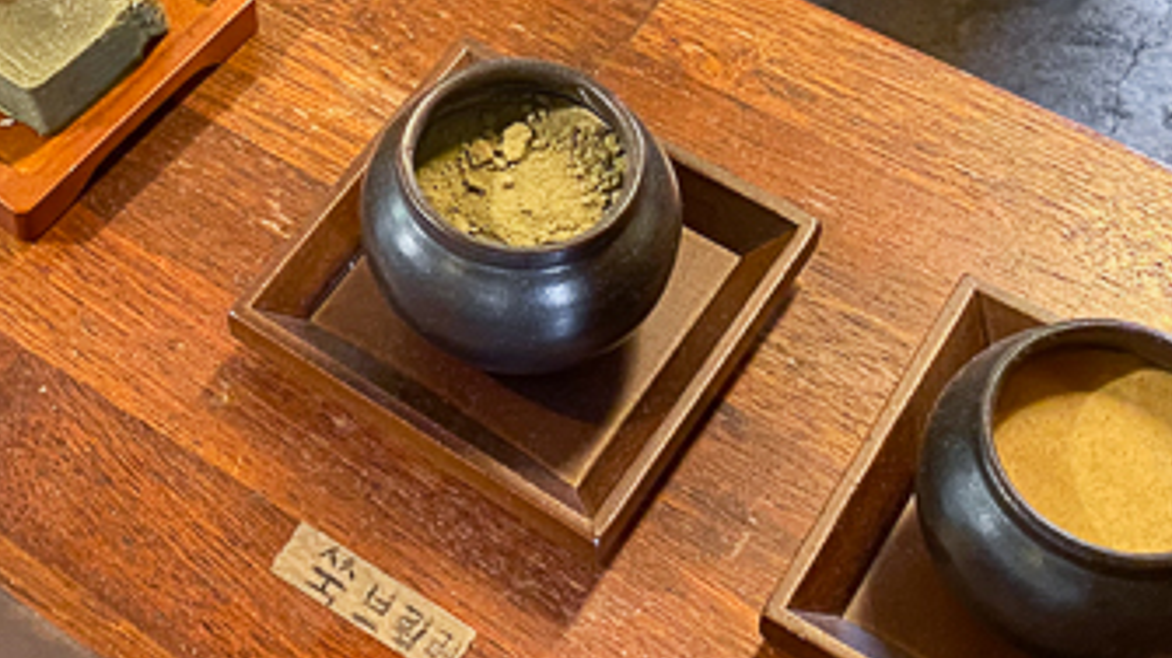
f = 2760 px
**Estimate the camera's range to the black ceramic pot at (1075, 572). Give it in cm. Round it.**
64

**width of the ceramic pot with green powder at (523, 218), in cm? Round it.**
8

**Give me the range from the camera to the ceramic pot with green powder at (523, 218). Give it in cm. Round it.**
73

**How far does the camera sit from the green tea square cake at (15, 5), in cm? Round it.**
81

